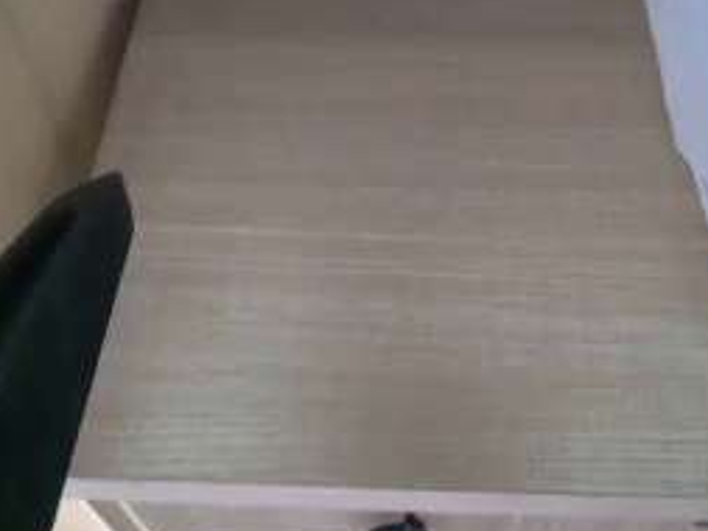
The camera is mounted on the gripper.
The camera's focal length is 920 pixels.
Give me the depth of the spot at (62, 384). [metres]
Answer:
~0.109 metres
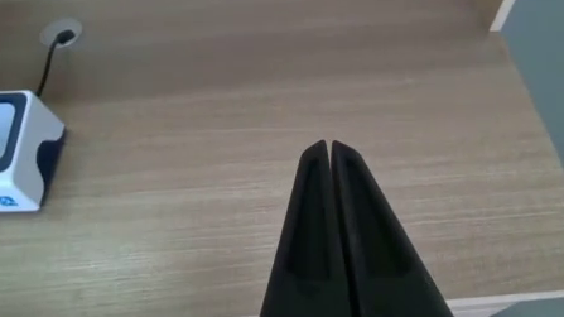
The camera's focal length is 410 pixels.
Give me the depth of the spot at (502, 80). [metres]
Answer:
~0.505 metres
